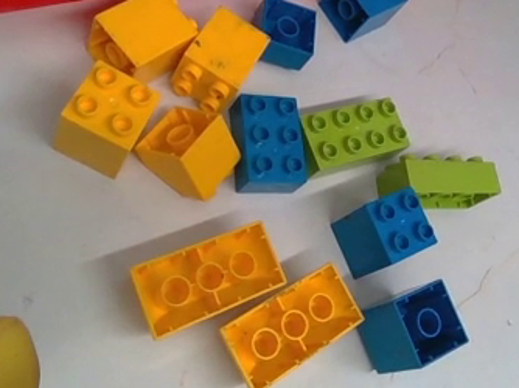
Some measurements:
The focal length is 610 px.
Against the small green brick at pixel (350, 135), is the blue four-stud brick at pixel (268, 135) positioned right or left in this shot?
left

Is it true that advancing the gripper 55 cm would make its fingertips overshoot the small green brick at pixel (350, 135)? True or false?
True.

